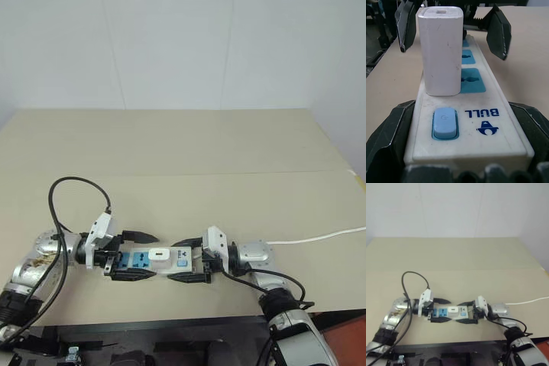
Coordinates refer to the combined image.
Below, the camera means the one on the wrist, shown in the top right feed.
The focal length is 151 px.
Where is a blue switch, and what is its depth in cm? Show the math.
Pixel: (444, 122)
Edge pixels: (433, 123), (456, 123)
Apparent size = 456 − 433 = 23 px
Actual size ≈ 1.1 cm
Distance = focal length × actual size ÷ apparent size = 151 × 1.1 ÷ 23 = 7.2 cm
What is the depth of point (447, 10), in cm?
8.3
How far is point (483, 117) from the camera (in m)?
0.08
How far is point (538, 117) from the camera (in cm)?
6.8
